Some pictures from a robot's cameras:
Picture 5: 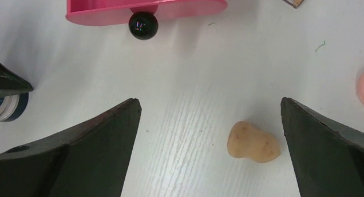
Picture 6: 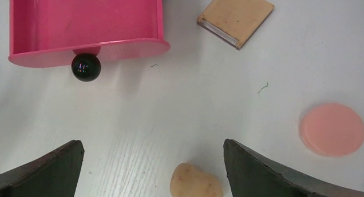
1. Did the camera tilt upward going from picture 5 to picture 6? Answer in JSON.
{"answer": "yes"}
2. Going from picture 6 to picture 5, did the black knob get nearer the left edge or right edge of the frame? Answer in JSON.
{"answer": "right edge"}
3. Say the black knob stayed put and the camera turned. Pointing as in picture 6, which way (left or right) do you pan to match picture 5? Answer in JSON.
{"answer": "left"}
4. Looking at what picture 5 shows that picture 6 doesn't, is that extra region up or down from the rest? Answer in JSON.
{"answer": "down"}
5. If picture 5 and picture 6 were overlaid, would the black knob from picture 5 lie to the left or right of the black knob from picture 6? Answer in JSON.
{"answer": "right"}
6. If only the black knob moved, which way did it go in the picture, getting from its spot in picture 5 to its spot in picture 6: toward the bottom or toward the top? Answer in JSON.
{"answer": "toward the bottom"}
